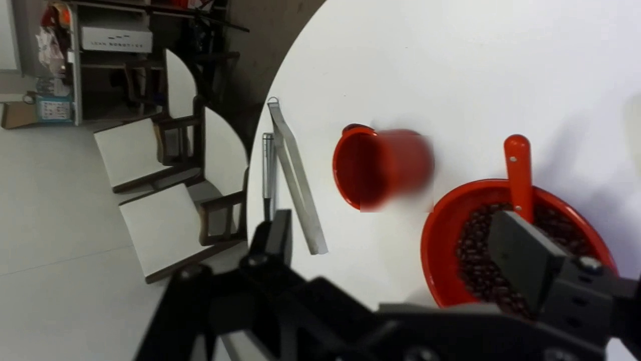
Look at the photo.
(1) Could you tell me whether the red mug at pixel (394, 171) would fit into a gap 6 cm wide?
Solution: No.
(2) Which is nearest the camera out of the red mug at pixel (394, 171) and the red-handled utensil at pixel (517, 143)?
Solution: The red-handled utensil.
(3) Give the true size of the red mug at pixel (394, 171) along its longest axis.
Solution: 11.8 cm.
